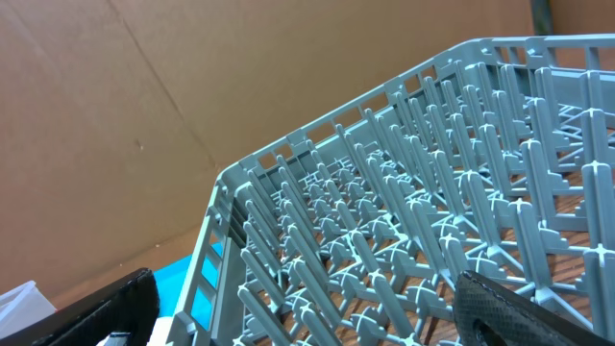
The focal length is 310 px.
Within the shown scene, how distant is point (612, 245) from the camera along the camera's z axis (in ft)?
0.72

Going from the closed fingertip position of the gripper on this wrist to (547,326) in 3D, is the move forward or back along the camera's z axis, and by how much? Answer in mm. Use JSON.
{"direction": "back", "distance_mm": 34}

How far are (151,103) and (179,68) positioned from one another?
83mm

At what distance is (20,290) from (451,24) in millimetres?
866

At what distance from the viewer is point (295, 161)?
558 millimetres

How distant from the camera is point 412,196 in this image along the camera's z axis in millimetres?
393

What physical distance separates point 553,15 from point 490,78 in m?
0.22

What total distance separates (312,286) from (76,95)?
546mm

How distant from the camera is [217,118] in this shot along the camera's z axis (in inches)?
22.93

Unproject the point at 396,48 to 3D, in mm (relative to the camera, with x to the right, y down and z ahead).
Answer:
(166, -223, 563)

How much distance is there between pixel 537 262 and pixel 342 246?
18.1 cm

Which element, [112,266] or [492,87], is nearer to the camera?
[492,87]

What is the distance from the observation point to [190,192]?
0.64 metres

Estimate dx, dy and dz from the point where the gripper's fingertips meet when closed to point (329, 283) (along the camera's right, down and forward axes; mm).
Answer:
(26, 84, 236)

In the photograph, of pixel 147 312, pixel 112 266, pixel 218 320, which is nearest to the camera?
pixel 147 312

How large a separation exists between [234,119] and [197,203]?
19.7cm

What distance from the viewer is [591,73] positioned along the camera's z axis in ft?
1.02

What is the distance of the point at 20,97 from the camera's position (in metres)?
0.54

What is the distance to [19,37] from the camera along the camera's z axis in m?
0.50

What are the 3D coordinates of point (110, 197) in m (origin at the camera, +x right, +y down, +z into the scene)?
(-0.394, 0.053, 0.625)

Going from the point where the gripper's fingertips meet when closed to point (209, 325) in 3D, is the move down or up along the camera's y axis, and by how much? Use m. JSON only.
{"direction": "down", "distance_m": 0.106}

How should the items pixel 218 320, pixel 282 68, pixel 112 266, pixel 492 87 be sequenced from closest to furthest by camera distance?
1. pixel 218 320
2. pixel 492 87
3. pixel 282 68
4. pixel 112 266

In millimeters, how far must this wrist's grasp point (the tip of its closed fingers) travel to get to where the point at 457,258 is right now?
155

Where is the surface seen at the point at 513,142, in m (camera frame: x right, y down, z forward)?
(0.249, -0.034, 0.369)

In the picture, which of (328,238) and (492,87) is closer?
(328,238)

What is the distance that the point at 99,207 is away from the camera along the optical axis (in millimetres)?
631
